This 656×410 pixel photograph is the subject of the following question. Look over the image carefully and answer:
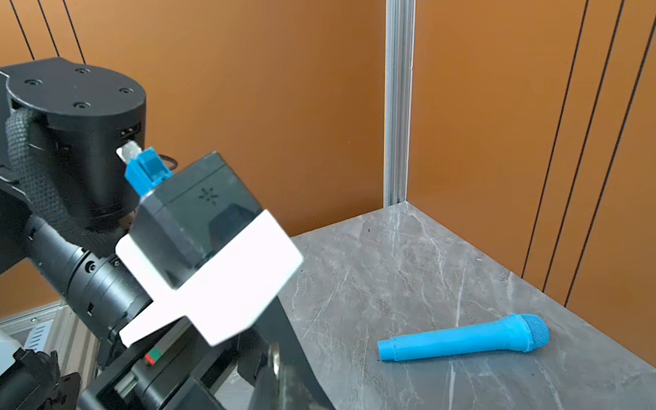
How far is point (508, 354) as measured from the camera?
53.8 cm

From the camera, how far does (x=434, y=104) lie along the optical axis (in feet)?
2.445

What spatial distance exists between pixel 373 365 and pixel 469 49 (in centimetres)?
52.8

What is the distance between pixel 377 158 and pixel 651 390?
22.29 inches

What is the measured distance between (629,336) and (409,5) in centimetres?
63.3

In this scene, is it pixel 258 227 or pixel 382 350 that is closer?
pixel 258 227

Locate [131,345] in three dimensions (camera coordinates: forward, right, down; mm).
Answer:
(141, -88, 59)

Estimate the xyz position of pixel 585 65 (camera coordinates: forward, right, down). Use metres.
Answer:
(0.492, 0.332, -0.173)

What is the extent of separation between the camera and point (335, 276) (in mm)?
684

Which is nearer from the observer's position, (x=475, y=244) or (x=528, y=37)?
(x=528, y=37)

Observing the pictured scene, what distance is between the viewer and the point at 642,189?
48.1 cm

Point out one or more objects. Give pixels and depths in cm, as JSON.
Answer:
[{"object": "blue microphone", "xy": [463, 337], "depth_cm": 52.4}]

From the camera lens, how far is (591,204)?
1.756 ft

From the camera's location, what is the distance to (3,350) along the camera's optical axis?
0.340 meters

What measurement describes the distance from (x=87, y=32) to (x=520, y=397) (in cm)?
81.9

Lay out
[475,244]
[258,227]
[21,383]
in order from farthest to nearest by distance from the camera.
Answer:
1. [475,244]
2. [21,383]
3. [258,227]

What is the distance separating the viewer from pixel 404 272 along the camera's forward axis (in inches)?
27.21

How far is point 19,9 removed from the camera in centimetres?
44.7
